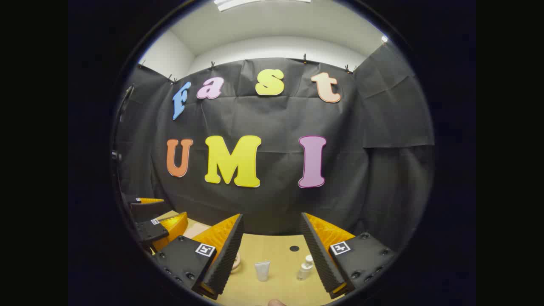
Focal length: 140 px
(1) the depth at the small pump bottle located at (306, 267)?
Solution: 47.0 centimetres
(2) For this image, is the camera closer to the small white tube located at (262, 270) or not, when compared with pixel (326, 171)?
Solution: Yes
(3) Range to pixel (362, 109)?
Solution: 78.2 centimetres
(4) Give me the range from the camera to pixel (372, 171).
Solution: 77.6 centimetres
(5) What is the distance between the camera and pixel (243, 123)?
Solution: 76.0 centimetres
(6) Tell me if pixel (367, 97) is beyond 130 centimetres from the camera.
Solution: No
